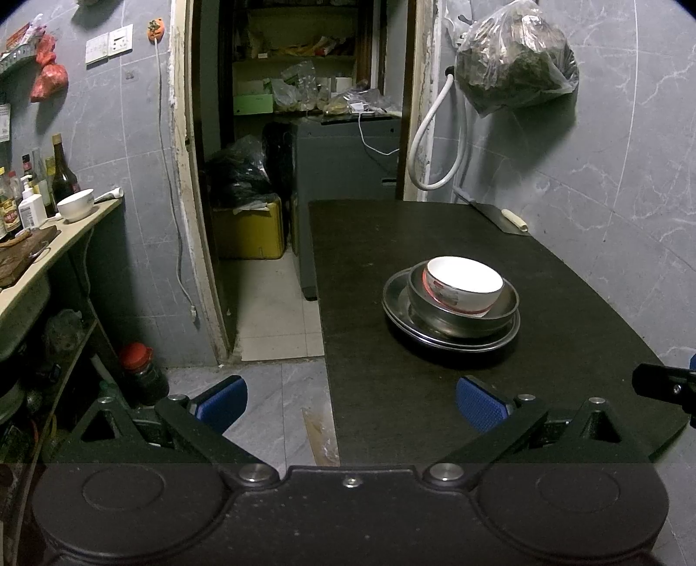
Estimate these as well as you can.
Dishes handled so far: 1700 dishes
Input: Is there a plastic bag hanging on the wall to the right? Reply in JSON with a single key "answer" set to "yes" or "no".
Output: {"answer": "yes"}
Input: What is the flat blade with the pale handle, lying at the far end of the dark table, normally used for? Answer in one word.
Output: Cutting
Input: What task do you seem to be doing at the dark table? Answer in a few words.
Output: Stacking or unstacking dishes
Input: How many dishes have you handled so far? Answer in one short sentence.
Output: I have handled 1700 dishes so far.
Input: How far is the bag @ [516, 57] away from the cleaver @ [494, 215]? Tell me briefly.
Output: roughly 0.389 m
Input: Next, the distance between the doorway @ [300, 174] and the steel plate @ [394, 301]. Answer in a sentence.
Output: I get 1.064 m.
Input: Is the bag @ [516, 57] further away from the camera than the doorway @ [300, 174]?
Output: no
